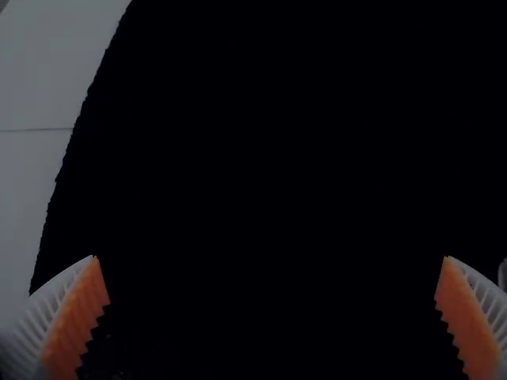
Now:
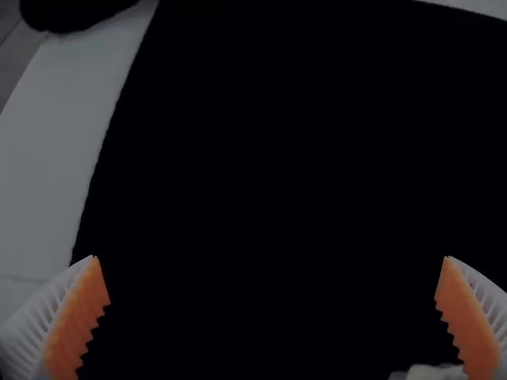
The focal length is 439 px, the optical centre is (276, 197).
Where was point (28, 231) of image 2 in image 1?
[37, 79]
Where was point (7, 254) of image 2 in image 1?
[7, 108]
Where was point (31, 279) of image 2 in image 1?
[30, 133]
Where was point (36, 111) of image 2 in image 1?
out of view
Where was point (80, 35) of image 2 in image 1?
out of view
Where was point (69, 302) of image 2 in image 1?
on the gripper
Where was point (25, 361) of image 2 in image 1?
on the gripper
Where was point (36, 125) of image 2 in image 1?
out of view
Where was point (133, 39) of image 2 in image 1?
out of view
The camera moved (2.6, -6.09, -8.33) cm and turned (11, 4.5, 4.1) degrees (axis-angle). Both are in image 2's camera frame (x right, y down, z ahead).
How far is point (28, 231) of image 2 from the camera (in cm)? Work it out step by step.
In image 1: (37, 79)
Lens distortion: too large to triangulate
Estimated depth ≈ 37.8 cm
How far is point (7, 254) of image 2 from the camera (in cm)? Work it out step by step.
In image 1: (7, 108)
Lens distortion: too large to triangulate
Estimated depth ≈ 36.0 cm
